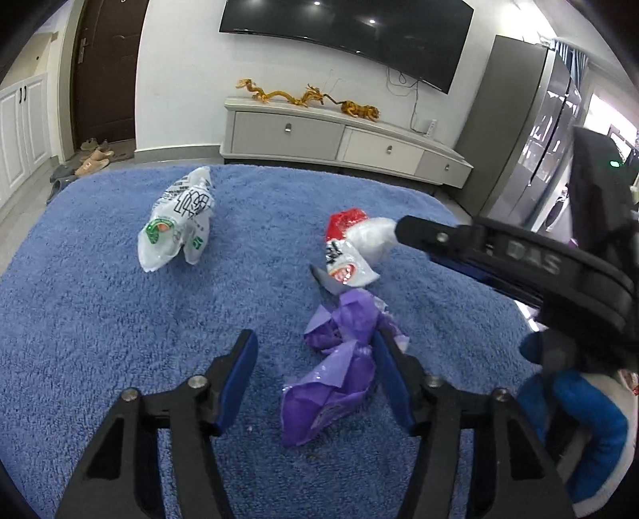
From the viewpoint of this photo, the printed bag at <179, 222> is 13 cm away.
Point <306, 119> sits 108 cm from the camera.
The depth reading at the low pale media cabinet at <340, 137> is 121 cm.
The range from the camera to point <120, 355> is 10 cm.
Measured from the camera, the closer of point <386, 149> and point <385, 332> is point <385, 332>.
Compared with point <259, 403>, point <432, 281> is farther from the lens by 10 cm.
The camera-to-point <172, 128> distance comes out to 110 cm.
